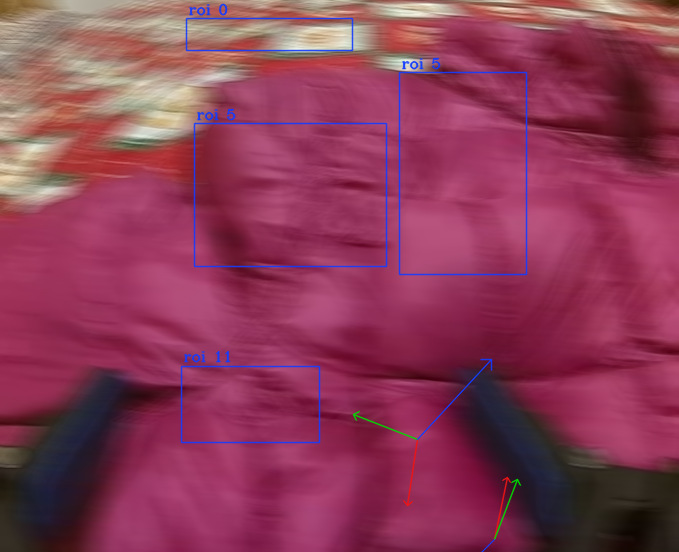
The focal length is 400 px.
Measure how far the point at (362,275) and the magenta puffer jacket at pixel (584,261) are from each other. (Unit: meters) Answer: 0.071 metres
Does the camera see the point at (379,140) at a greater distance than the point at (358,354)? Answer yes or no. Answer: yes
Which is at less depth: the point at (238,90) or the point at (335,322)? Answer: the point at (335,322)
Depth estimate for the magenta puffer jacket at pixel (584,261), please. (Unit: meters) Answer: 0.108 metres
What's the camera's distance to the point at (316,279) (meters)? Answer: 0.125 metres
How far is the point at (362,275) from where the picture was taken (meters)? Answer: 0.126 metres
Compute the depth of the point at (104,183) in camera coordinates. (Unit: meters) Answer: 0.164 metres
